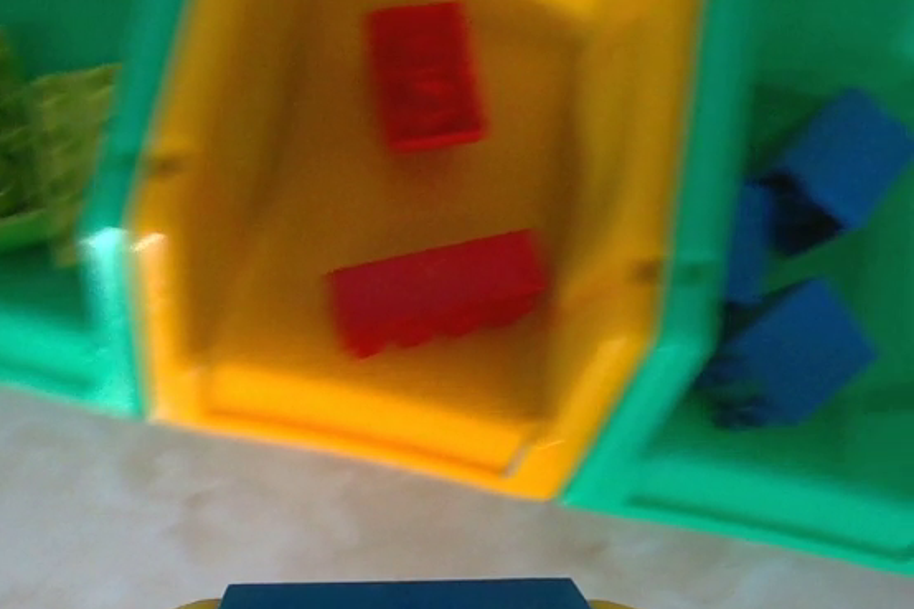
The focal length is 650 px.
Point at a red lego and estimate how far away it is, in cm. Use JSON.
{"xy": [421, 43], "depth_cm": 21.0}
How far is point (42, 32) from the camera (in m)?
0.228
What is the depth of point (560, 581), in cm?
8.8
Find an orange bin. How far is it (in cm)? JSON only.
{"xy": [274, 187], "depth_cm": 22.3}
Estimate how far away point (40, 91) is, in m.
0.204
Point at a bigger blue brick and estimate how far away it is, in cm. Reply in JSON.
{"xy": [794, 354], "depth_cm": 19.5}
